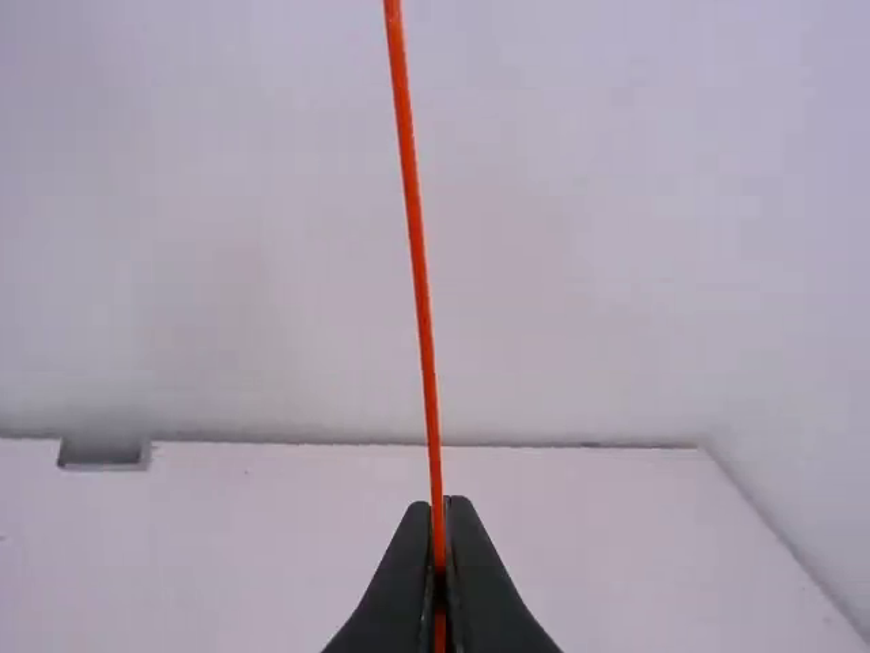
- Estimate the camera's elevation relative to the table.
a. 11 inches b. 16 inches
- b
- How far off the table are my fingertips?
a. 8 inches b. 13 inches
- b
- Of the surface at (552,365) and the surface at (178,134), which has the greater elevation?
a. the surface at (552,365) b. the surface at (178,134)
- b
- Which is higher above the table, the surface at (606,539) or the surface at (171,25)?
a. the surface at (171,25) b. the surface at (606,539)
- a
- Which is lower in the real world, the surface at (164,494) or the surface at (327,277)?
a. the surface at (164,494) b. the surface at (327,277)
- a
